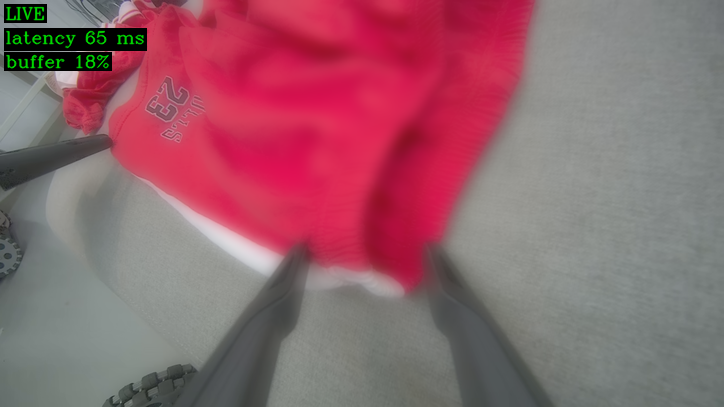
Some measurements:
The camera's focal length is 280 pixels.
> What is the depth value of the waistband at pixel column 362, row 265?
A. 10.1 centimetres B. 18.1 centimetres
A
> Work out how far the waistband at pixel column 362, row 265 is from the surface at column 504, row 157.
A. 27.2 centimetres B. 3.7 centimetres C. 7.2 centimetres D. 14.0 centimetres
C
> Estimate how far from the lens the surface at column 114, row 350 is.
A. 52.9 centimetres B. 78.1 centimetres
B
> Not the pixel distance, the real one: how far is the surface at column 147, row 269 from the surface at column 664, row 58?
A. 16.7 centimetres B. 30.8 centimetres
B
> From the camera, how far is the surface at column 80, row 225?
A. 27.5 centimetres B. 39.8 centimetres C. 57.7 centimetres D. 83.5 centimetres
A
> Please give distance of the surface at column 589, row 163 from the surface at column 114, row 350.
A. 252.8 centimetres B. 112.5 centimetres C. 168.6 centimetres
B
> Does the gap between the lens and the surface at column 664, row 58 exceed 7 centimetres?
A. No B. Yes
B
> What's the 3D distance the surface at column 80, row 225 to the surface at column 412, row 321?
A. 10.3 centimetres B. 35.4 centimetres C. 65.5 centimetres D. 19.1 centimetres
B
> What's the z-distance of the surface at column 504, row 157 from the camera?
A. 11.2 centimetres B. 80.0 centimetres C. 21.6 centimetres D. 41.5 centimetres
A
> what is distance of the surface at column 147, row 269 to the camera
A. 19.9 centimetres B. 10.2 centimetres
A
